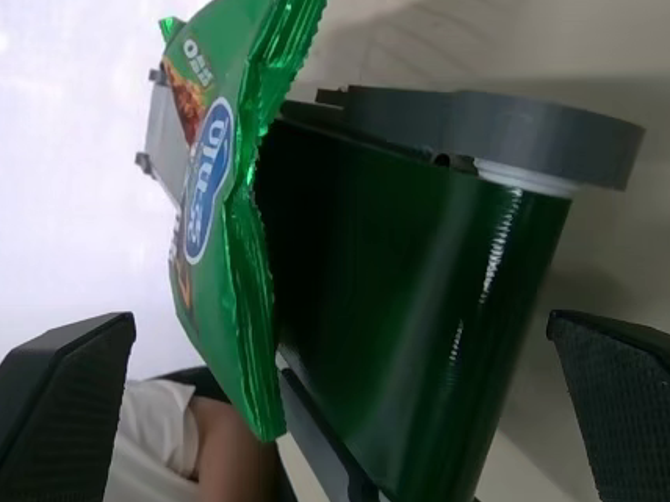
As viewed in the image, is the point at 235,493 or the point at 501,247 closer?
the point at 501,247

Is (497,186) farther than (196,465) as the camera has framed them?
No

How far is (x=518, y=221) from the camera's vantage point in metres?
0.104

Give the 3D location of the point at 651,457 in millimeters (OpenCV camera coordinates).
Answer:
(39, 26, 79)

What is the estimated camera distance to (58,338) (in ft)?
0.268

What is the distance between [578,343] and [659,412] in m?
0.021

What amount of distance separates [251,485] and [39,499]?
2.037 ft

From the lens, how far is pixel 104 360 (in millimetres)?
88

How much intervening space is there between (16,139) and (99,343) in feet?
2.695

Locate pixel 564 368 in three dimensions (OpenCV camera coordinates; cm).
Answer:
(3.7, 1.9, 10.1)

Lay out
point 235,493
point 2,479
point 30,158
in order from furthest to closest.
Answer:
point 30,158 → point 235,493 → point 2,479

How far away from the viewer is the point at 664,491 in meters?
0.076

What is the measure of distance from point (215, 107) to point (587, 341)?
7.5 cm

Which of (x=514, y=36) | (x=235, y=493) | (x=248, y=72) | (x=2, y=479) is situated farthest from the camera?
(x=235, y=493)

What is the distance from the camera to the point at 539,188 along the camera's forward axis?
0.340ft

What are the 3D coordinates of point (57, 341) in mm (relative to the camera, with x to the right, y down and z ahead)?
(-37, 12, 80)

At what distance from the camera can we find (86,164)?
2.741 feet

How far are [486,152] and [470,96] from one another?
0.034 ft

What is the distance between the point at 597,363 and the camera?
9.2 centimetres

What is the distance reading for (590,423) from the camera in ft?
0.308

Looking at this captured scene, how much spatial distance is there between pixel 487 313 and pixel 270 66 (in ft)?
0.183

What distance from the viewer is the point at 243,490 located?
2.079 ft
